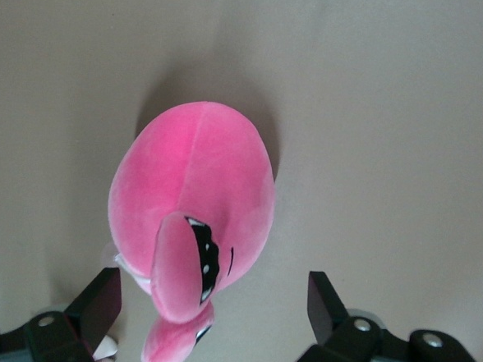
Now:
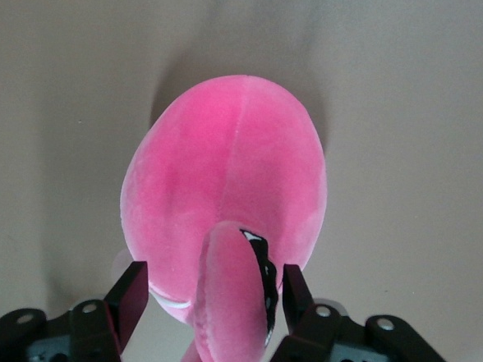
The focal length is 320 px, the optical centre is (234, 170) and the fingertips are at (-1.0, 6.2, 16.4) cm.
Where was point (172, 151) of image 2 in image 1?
[145, 163]
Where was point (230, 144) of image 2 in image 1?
[187, 156]
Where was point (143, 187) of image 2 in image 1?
[123, 191]
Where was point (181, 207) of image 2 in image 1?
[149, 204]
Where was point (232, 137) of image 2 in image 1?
[189, 151]
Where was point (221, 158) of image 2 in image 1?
[180, 167]
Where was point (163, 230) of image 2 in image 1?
[137, 223]
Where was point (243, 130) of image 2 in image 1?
[198, 146]
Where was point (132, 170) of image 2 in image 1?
[116, 178]
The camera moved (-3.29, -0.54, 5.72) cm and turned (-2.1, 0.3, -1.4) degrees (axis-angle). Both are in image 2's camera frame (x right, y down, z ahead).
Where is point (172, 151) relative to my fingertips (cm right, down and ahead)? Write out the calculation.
Match in image 1: (145, 163)
Lens distortion: small
Corrected for the turn = (145, 163) rotated by (2.1, -0.3, 1.4) degrees = (143, 149)
Disparity in x = 143 - 172 = -29 px
Pixels from centre = 143 - 234 = -91 px
Depth = (focal length * move right - pixels from centre * move ahead) / disparity = (320 * (-3.29) - (-91) * 5.72) / (-29) = (-1052.8 - (-520.52)) / (-29) = -532.28 / (-29) = 18.4 cm
Right of the camera = (x - centre x) * depth / focal length = (172 - 234) * 18.4 / 320 = -3.6 cm
Down from the camera = (y - centre y) * depth / focal length = (151 - 170) * 18.4 / 320 = -1.1 cm
From the fingertips = (right, down, depth) - fingertips = (-3.6, -1.1, 18.4) - (-1.0, 6.2, 16.4) = (-2.6, -7.3, 2.0) cm
Would closing now pinch that exact spot? no
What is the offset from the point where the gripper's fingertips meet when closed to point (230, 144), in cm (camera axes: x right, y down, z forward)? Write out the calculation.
Match in image 1: (187, 156)
Lens distortion: small
Corrected for the turn = (187, 156) rotated by (2.1, -0.3, 1.4) degrees = (186, 143)
Disparity in x = 186 - 230 = -44 px
Pixels from centre = 186 - 234 = -48 px
Depth = (focal length * move right - pixels from centre * move ahead) / disparity = (320 * (-3.29) - (-48) * 5.72) / (-44) = (-1052.8 - (-274.56)) / (-44) = -778.24 / (-44) = 17.7 cm
Right of the camera = (x - centre x) * depth / focal length = (230 - 234) * 17.7 / 320 = -0.2 cm
Down from the camera = (y - centre y) * depth / focal length = (144 - 170) * 17.7 / 320 = -1.4 cm
From the fingertips = (right, down, depth) - fingertips = (-0.2, -1.4, 17.7) - (-1.0, 6.2, 16.4) = (0.8, -7.6, 1.3) cm
Would closing now pinch that exact spot? no
